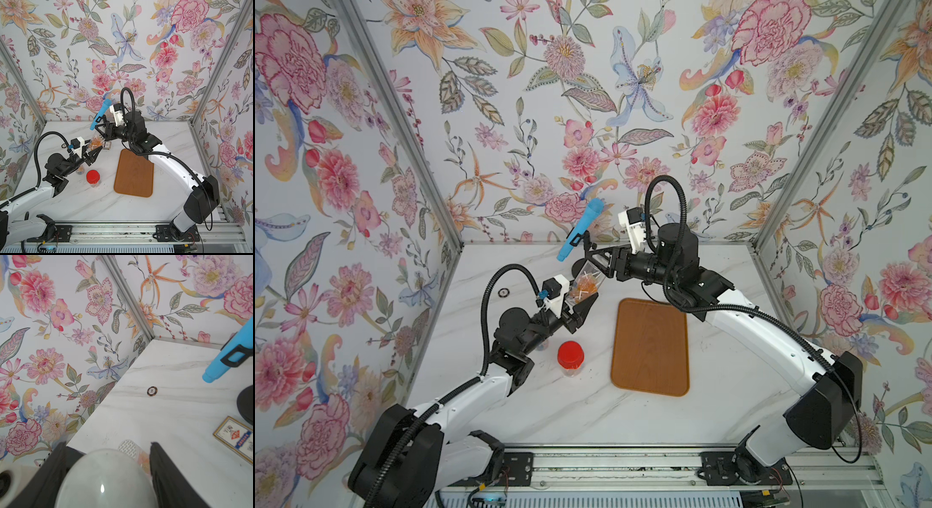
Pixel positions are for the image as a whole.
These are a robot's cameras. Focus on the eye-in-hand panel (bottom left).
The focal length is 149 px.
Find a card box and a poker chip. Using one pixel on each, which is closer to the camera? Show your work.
Card box: pixel (245, 442), depth ~ 31.8 cm
Poker chip: pixel (151, 391), depth ~ 57.5 cm
Depths: 31.8 < 57.5
Closer to the camera: card box
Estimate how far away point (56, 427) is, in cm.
70.6
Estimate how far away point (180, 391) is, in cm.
50.0
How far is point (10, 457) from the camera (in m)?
0.637
